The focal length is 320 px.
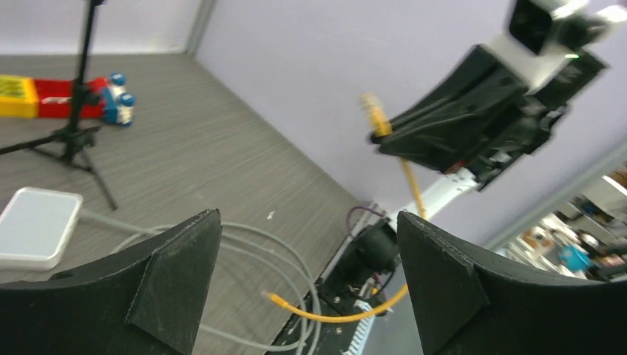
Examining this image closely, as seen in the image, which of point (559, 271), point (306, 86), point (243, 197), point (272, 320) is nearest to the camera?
point (272, 320)

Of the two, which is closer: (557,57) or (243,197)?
(557,57)

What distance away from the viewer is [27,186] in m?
0.440

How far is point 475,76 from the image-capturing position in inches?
10.14

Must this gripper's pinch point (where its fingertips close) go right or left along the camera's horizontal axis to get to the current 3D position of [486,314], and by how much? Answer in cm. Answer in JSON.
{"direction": "right", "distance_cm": 4.2}

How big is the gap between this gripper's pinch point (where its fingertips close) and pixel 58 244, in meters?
0.390

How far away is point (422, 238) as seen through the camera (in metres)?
0.115

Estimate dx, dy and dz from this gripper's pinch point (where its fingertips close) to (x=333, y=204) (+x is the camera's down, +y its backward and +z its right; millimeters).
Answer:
(45, -661, 52)

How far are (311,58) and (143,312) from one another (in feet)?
2.760

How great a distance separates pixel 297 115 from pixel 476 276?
0.865 m

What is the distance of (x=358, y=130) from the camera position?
0.856 m

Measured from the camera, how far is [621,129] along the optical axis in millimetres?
629

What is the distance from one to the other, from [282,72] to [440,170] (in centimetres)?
69.4

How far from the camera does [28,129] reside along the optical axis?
50.2cm

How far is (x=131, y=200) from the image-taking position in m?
0.511

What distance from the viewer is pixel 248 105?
93.6cm

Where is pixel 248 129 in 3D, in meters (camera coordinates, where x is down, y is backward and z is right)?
(-0.132, -0.845, -0.173)

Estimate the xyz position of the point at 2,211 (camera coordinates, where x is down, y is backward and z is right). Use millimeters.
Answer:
(40, -401, -394)

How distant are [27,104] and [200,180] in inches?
11.38

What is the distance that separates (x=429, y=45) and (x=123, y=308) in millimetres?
794

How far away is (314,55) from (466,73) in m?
0.636

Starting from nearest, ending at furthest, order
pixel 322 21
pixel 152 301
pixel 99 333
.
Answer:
1. pixel 99 333
2. pixel 152 301
3. pixel 322 21

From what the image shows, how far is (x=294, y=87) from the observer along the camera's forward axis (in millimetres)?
891

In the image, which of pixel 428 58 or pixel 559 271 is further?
pixel 559 271

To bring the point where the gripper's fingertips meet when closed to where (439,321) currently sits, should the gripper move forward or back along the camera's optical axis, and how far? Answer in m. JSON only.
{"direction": "back", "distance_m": 0.050}

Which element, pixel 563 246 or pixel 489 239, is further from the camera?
pixel 563 246

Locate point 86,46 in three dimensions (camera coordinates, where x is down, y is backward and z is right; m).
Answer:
(-0.161, -0.382, -0.274)
